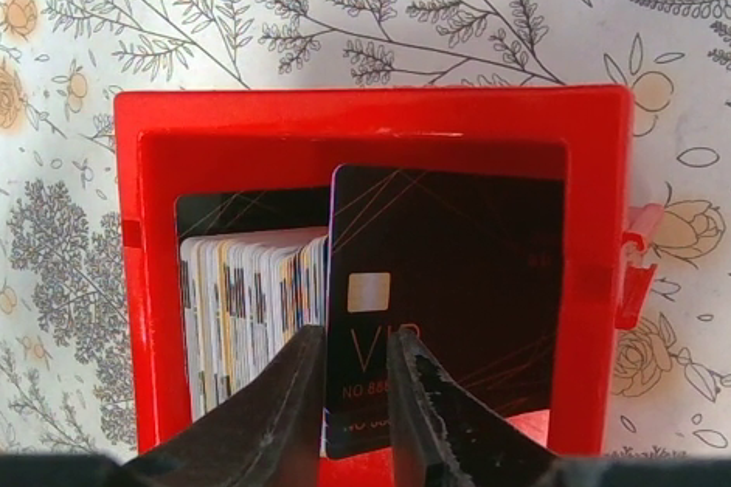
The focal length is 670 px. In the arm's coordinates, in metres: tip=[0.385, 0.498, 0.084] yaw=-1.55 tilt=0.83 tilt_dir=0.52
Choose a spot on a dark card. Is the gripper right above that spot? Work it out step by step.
Dark card: at (447, 242)
Going straight down, the gripper lands at: (356, 336)
Offset right in the picture ≈ 0.016 m
Offset up in the picture ≈ 0.021 m
Picture right, in the arm's axes = (cos(yaw), sin(yaw)) = (cos(-1.55), sin(-1.55)) = (0.021, -1.000)
Picture up, in the arm's axes = (-sin(yaw), cos(yaw)) = (1.000, 0.021)
Move = offset right · picture right + offset up · picture up = 0.016 · (0.021, -1.000) + 0.021 · (1.000, 0.021) = (0.021, -0.016) m
Goal = tip + move = (0.385, 0.498) + (0.021, -0.016) = (0.406, 0.482) m
Distance to move = √(0.021² + (-0.016)²) = 0.026 m
Lined up (within 0.02 m)? 0.026 ≥ 0.02, so no
